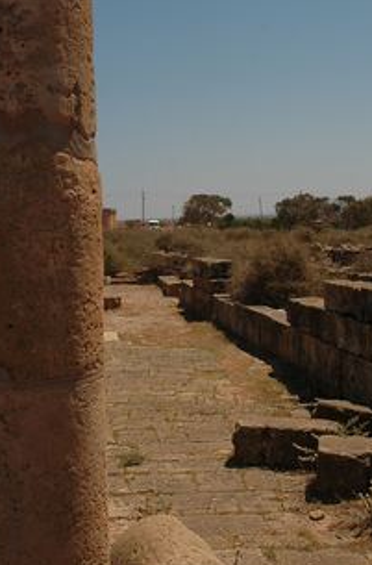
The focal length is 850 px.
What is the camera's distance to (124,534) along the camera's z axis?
524cm

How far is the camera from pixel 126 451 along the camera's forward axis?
29.2 ft

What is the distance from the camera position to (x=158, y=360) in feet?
46.5

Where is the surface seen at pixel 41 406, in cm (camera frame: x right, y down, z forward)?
(-63, 54, 374)

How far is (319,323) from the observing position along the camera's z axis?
11557mm

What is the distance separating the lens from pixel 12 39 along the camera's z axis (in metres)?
3.62

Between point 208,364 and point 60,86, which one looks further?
point 208,364

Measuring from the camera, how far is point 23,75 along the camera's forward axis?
11.9 feet

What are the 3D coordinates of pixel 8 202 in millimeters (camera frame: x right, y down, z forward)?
(-767, -345, 3649)

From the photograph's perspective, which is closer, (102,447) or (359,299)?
(102,447)

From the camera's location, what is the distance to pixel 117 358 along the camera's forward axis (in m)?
14.3

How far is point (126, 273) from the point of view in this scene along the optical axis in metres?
28.0

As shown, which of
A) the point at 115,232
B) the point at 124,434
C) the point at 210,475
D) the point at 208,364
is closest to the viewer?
the point at 210,475

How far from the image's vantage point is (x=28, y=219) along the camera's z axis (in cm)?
366

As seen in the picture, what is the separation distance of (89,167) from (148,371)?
954 cm

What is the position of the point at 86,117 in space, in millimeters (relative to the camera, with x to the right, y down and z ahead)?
(-458, -754, 3835)

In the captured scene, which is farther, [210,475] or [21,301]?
[210,475]

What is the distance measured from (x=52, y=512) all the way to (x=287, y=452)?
4851 millimetres

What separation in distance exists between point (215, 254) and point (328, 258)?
3377 mm

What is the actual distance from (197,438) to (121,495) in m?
2.05

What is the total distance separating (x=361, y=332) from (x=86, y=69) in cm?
697

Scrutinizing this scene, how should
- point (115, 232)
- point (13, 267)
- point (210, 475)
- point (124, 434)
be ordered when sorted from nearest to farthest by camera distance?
point (13, 267), point (210, 475), point (124, 434), point (115, 232)

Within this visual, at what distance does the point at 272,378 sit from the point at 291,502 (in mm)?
5022
